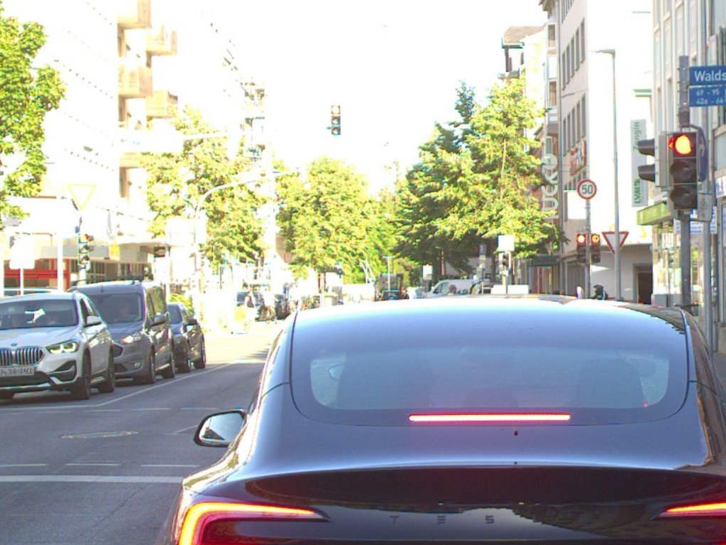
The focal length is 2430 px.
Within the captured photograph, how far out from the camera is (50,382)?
34.8 metres

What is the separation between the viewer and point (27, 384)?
114 ft

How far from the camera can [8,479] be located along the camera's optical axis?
19256 mm

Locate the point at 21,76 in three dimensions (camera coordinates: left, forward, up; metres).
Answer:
(7.31, 52.74, 4.18)

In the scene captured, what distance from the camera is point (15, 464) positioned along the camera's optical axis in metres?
21.0

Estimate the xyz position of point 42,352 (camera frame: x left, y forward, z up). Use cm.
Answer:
(453, 3467, -113)

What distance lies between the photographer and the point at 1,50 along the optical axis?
45.3 meters

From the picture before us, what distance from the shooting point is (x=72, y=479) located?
1905 cm

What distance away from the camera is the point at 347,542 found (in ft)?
18.9

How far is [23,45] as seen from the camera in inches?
2119

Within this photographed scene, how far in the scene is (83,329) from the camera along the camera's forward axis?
3539 centimetres
